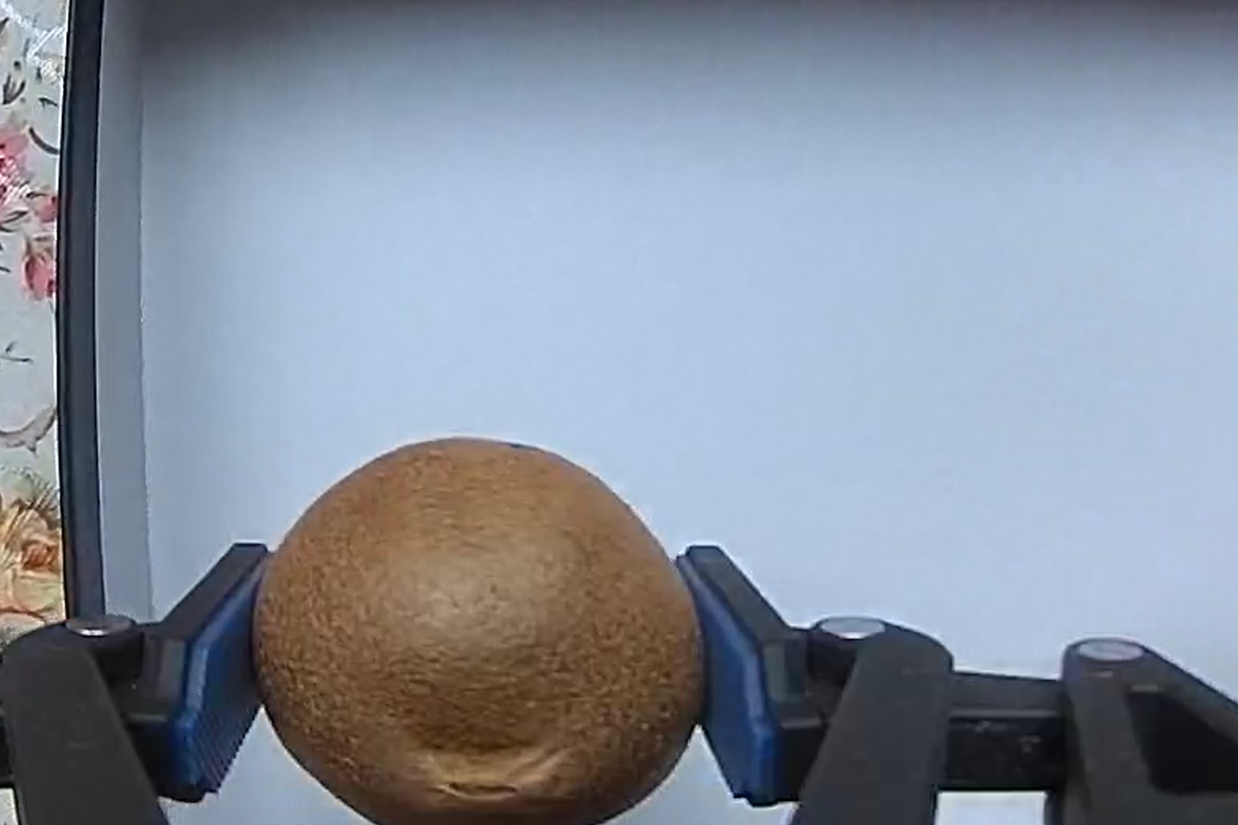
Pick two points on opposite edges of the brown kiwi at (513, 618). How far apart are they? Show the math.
True span ≈ 4.2 cm
Edges: (328, 792), (631, 509)
Span in the image = √((631 - 328)² + (792 - 509)²) = 415 px
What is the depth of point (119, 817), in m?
0.070
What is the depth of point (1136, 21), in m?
0.241
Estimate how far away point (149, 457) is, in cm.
21.1
